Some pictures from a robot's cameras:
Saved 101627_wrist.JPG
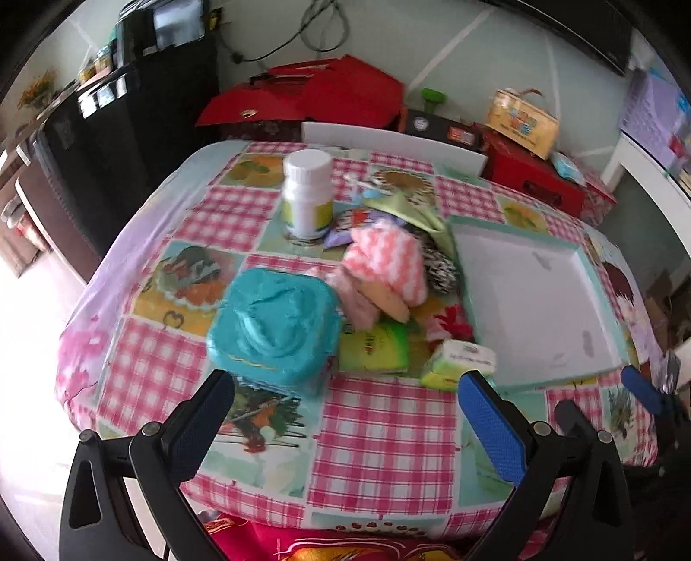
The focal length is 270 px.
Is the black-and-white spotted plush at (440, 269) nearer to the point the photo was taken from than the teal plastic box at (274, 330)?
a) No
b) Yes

a)

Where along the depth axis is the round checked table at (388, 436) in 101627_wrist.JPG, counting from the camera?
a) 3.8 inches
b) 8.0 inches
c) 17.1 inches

b)

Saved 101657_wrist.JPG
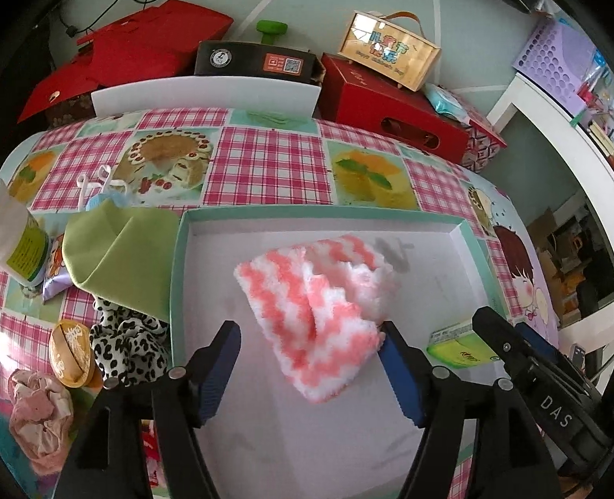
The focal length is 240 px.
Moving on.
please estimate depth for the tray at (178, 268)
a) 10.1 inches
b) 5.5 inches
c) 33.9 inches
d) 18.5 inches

b)

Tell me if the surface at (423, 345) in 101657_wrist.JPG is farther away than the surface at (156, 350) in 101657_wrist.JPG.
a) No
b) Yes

b)

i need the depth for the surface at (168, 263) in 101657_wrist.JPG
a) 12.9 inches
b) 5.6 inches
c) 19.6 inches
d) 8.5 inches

b)

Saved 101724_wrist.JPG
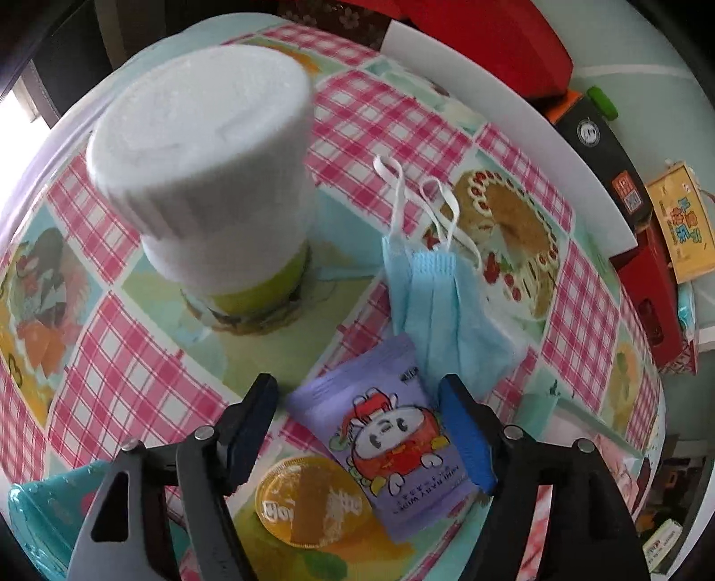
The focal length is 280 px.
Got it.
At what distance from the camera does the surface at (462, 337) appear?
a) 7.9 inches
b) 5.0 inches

b)

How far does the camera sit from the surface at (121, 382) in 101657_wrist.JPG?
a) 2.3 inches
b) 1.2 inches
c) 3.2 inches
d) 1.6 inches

c)

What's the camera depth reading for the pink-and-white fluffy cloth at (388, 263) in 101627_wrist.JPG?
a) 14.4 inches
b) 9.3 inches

b)

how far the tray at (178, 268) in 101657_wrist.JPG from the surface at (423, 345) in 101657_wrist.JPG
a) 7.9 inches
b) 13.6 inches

a)

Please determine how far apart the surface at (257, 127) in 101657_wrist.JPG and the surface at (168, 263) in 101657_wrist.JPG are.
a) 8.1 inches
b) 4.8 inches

a)

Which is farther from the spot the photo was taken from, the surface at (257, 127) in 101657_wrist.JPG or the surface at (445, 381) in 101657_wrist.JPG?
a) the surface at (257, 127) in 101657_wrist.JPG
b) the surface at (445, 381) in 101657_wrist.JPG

a)

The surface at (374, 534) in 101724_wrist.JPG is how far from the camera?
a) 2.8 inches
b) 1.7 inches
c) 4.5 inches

c)

